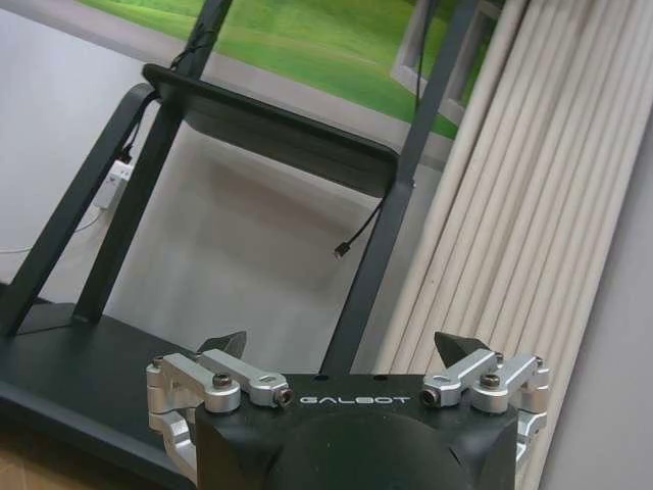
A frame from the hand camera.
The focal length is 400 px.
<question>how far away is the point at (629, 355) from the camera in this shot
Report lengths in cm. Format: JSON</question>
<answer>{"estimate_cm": 70.1}</answer>
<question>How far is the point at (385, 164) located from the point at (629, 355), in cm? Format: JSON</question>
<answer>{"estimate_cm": 55.0}</answer>
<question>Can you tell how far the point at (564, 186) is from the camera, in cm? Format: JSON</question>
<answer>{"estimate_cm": 80.1}</answer>
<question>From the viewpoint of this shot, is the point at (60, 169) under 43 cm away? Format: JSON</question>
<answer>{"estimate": false}</answer>
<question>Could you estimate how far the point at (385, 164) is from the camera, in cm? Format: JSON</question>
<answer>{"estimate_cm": 67.2}</answer>
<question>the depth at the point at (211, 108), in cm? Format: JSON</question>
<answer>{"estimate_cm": 72.1}</answer>
